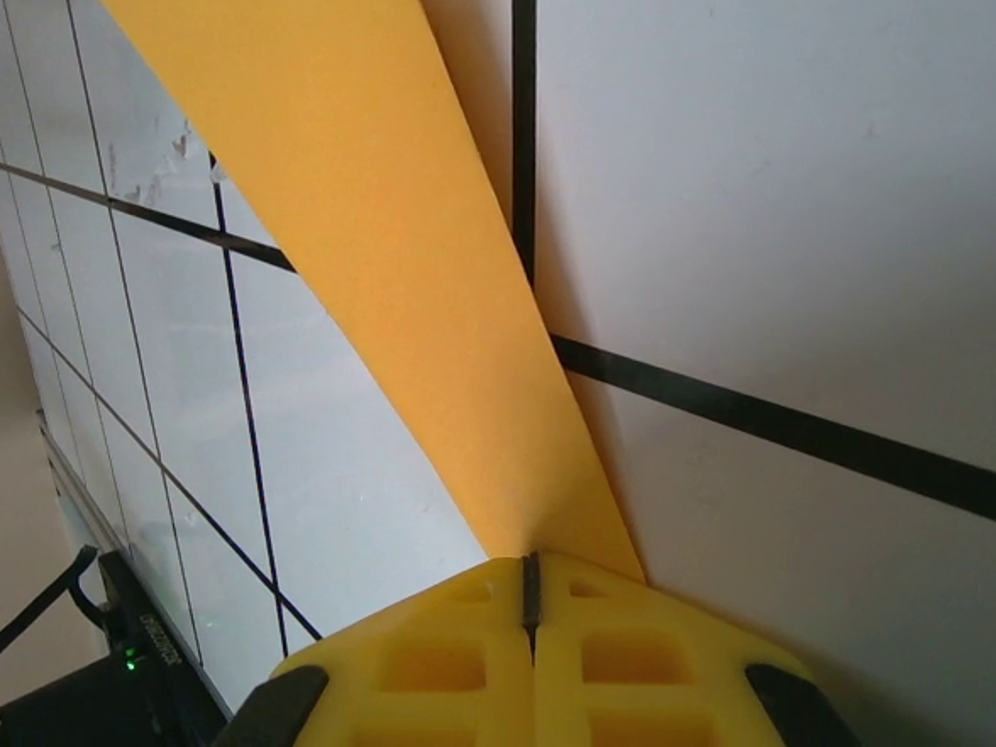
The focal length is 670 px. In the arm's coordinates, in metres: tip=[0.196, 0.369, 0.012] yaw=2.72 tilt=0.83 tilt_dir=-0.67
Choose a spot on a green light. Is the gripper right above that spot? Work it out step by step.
Green light: pixel (132, 661)
Going straight down, the gripper lands at: (553, 582)
Gap right in the picture: about -0.265 m
Gap up in the picture: about -0.167 m
Picture right, in the arm's axes = (cos(yaw), sin(yaw)) = (cos(2.72), sin(2.72)) = (-0.912, 0.409)
Picture up, in the arm's axes = (-sin(yaw), cos(yaw)) = (-0.409, -0.912)
Move = gap right * picture right + gap up * picture up = -0.265 * (-0.912, 0.409) + (-0.167) * (-0.409, -0.912) = (0.310, 0.044) m
Goal = tip + move = (0.196, 0.369) + (0.310, 0.044) = (0.506, 0.413) m
Length of the move = sqrt(0.310^2 + 0.044^2) = 0.313 m
Lined up (within 0.02 m)? 0.313 >= 0.02, so no
